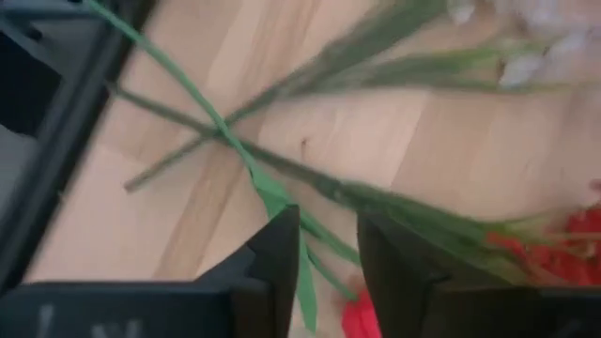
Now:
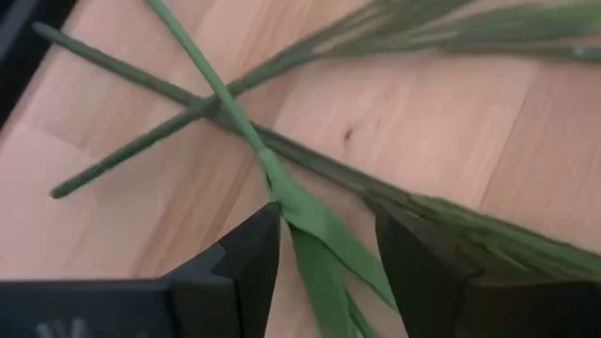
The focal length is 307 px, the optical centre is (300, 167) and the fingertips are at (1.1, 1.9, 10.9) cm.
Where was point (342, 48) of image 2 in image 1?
[297, 90]
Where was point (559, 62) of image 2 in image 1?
[445, 90]
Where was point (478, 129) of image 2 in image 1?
[390, 135]
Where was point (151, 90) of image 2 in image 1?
[177, 122]
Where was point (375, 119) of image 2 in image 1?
[321, 133]
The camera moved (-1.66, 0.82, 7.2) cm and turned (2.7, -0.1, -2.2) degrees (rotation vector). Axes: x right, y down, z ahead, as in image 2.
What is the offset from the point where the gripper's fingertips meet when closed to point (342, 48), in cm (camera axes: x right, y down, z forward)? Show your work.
Match in image 1: (297, 90)
Lens distortion: small
Corrected for the turn = (297, 90) rotated by (-2.7, 0.1, 2.2) degrees = (300, 105)
Disparity in y = 105 − 48 = 57 px
Pixels from centre = 105 − 167 = -62 px
Depth = (focal length × move down − pixels from centre × move ahead) ÷ disparity = (307 × 0.82 − (-62) × 7.2) ÷ 57 = (251.74 − (-446.4)) ÷ 57 = 698.14 ÷ 57 = 12.2 cm
Right of the camera = (x − centre x) × depth ÷ focal length = (342 − 300) × 12.2 ÷ 307 = 1.7 cm
Down from the camera = (y − centre y) × depth ÷ focal length = (48 − 167) × 12.2 ÷ 307 = -4.7 cm
From the fingertips = (right, down, depth) − fingertips = (1.7, -4.7, 12.2) − (1.1, 1.9, 10.9) = (0.6, -6.6, 1.3) cm
Between the fingers? no
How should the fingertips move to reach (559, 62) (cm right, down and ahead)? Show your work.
Match in image 1: (445, 90)
Lens distortion: small
Corrected for the turn = (445, 90) rotated by (-2.7, 0.1, 2.2) degrees = (447, 111)
Disparity in x = 447 − 559 = -112 px
Pixels from centre = 447 − 300 = 147 px
Depth = (focal length × move right − pixels from centre × move ahead) ÷ disparity = (307 × (-1.66) − 147 × 7.2) ÷ (-112) = (-509.62 − 1058.4) ÷ (-112) = -1568.02 ÷ (-112) = 14.0 cm
Right of the camera ≈ 12.0 cm
Down from the camera ≈ -4.9 cm
From the fingertips = (right, down, depth) − fingertips = (12.0, -4.9, 14.0) − (1.1, 1.9, 10.9) = (10.9, -6.8, 3.1) cm
Between the fingers? no
